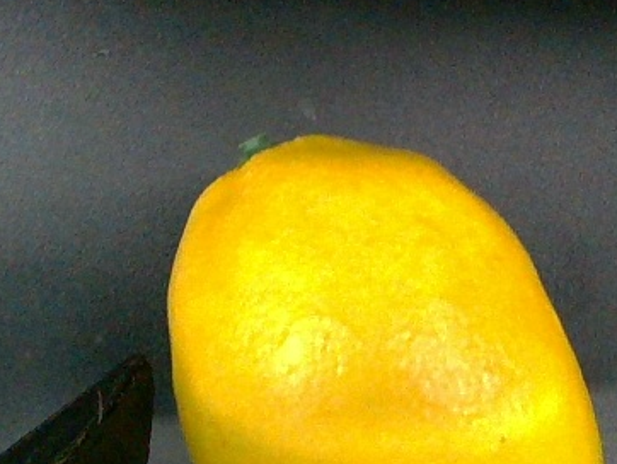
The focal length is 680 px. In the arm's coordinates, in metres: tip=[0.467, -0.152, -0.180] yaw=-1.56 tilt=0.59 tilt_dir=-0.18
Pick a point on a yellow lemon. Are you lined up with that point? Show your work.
Yellow lemon: pixel (387, 415)
Going straight down, the gripper lands at: (428, 383)
Error right in the picture ≈ -0.009 m
Error up in the picture ≈ 0.000 m
Picture right, in the arm's axes = (cos(yaw), sin(yaw)) = (cos(-1.56), sin(-1.56)) = (0.011, -1.000)
Picture up, in the arm's axes = (-sin(yaw), cos(yaw)) = (1.000, 0.011)
Move = error right × picture right + error up × picture up = -0.009 × (0.011, -1.000) + 0.000 × (1.000, 0.011) = (0.000, 0.009) m
Goal = tip + move = (0.467, -0.152) + (0.000, 0.009) = (0.467, -0.143) m
Distance to move = √(0.000² + 0.009²) = 0.009 m
Lined up (within 0.02 m)? 0.009 < 0.02, so yes
